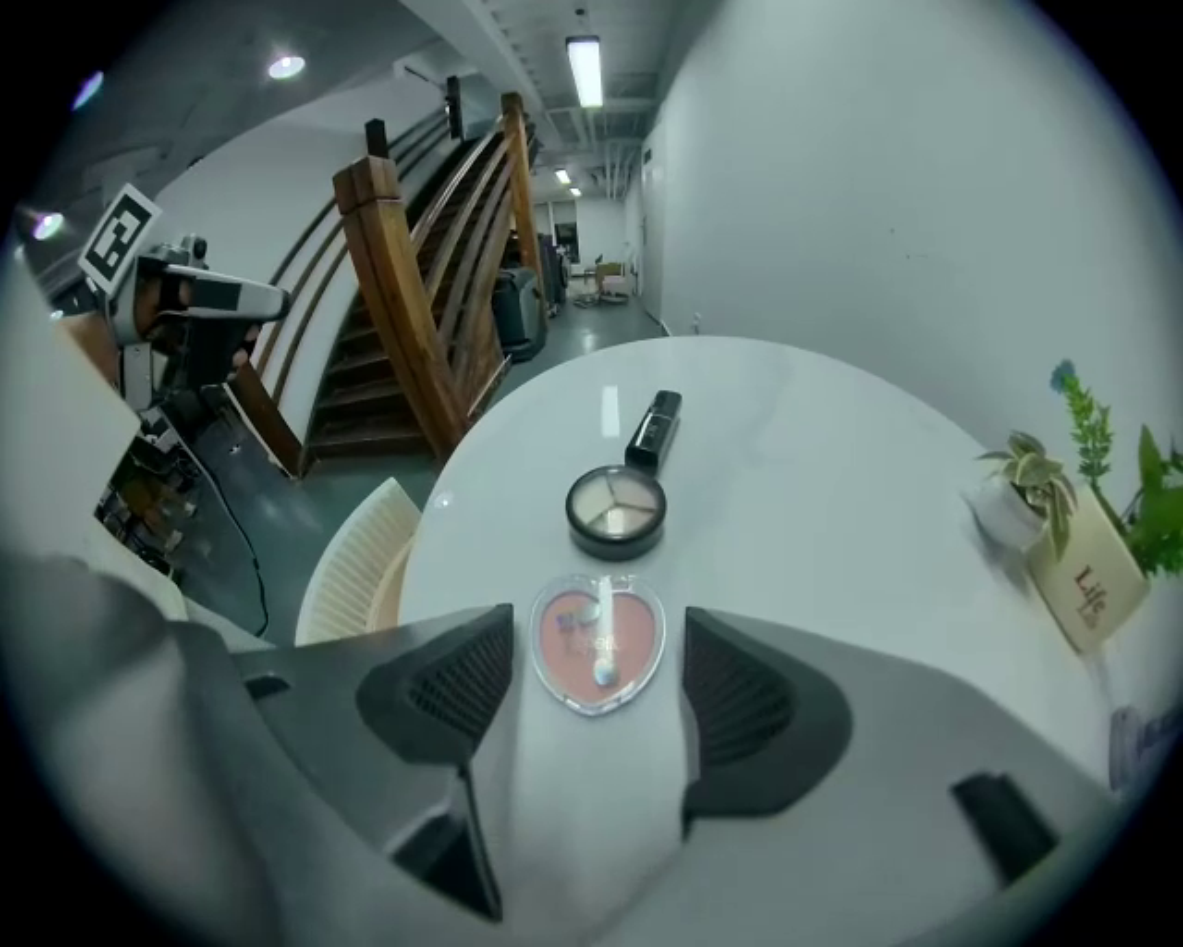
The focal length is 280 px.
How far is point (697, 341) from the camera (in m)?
0.340
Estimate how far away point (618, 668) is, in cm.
9.8
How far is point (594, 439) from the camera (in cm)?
20.2
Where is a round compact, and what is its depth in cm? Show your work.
Position in the image: (614, 504)
Endpoints: (566, 513), (664, 513)
Size in pixels = 664 - 566 = 98 px
True size ≈ 4.6 cm
Depth = focal length * true size / size in pixels = 280 * 4.6 / 98 = 13.1 cm
